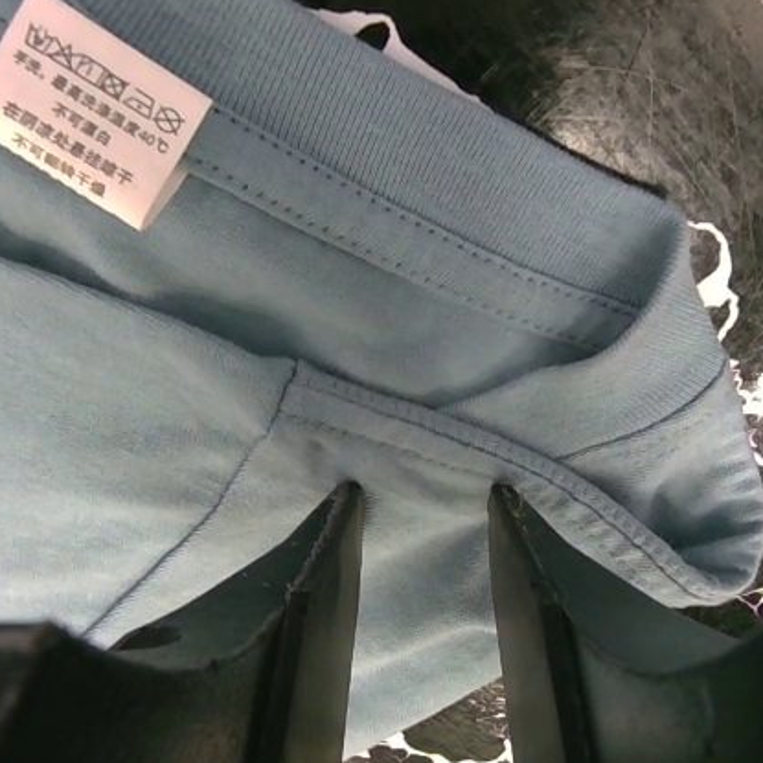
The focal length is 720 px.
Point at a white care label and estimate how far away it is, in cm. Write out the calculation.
Pixel: (63, 94)
Opposite edges: (48, 173), (130, 47)
Size in the image = √((130 - 48)² + (173 - 47)²) = 150 px
Real size ≈ 2.0 cm
Distance from the camera = focal length · real size / size in the image = 720 · 2.0 / 150 = 9.6 cm
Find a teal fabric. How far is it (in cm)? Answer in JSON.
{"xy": [385, 293], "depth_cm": 12.1}
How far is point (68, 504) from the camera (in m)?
0.15
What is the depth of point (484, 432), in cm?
13.6
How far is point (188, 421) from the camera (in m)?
0.14
